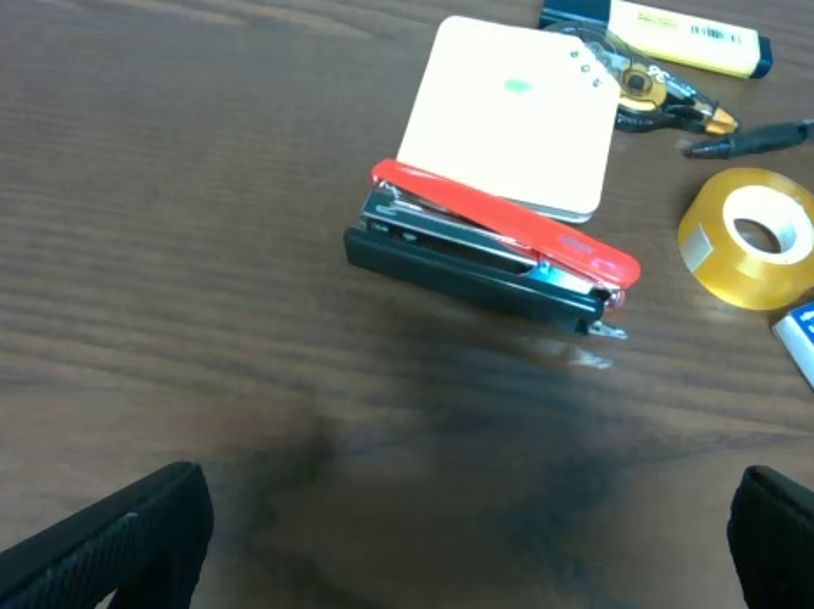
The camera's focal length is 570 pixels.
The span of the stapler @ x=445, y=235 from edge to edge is 3.8 cm.
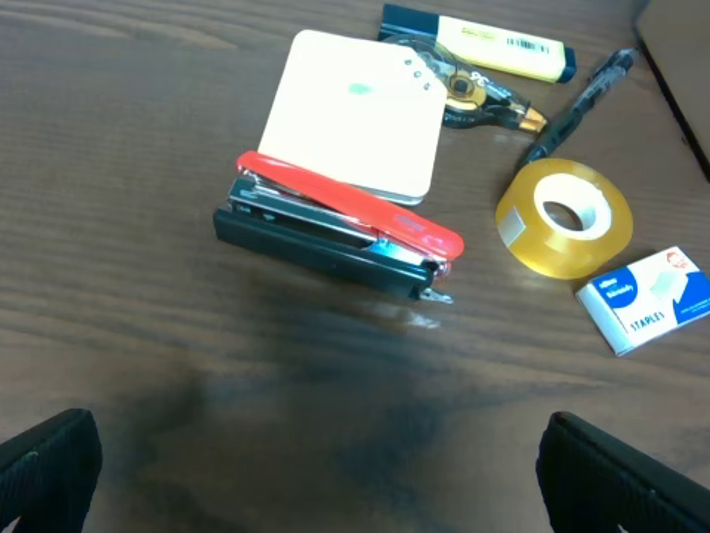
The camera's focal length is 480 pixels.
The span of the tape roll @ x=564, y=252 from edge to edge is 5.3 cm.
